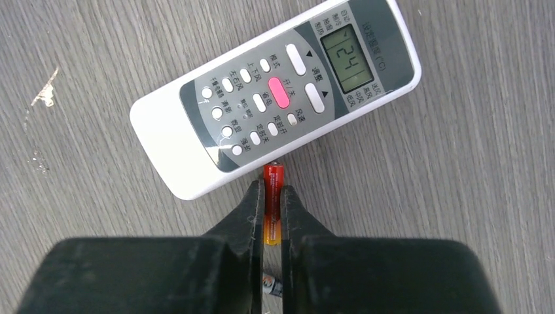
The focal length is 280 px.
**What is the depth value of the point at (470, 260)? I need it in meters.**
0.033

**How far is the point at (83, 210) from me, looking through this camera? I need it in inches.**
6.0

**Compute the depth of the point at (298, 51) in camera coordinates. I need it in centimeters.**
12.5

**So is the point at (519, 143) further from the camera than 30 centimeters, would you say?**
No.

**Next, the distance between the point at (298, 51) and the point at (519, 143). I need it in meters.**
0.133

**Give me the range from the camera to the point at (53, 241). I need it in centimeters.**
15.4

